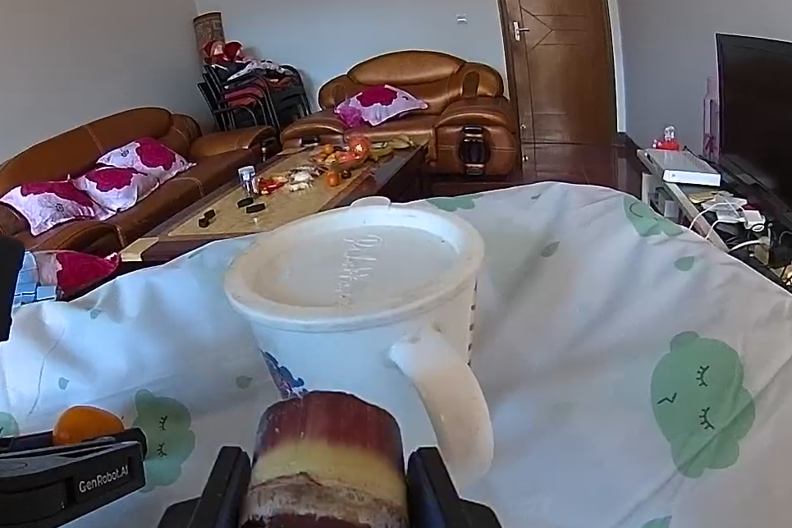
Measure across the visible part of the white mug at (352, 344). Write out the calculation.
True size ≈ 7.5 cm
Opposite edges: (261, 349), (470, 339)
Size in pixels = √((470 − 261)² + (349 − 339)²) = 209 px
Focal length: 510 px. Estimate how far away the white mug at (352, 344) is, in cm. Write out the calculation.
Depth = focal length × true size ÷ size in pixels = 510 × 7.5 ÷ 209 = 18.3 cm
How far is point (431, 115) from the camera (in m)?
3.070
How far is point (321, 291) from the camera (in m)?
0.180
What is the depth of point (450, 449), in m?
0.150
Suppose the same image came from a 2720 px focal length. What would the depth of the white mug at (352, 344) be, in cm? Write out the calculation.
Depth = focal length × true size ÷ size in pixels = 2720 × 7.5 ÷ 209 = 97.6 cm
